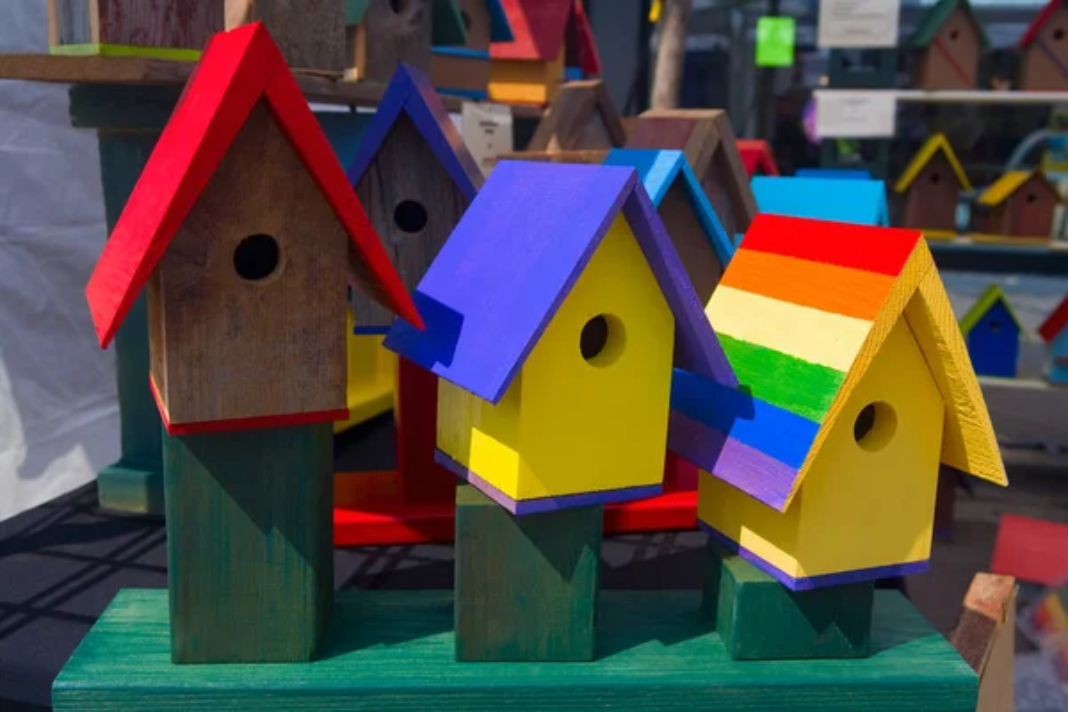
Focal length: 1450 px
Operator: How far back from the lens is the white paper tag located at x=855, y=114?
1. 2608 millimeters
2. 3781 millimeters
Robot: 1
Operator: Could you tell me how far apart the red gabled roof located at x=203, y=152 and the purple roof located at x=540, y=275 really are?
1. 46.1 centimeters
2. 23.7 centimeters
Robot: 2
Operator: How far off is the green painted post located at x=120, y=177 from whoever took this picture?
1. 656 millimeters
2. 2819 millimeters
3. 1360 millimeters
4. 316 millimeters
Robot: 3
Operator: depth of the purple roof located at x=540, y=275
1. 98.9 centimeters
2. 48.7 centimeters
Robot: 1
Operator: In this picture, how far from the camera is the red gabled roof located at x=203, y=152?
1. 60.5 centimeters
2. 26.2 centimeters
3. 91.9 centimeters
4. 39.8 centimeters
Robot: 3
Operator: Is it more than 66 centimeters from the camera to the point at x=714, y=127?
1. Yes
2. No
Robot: 1
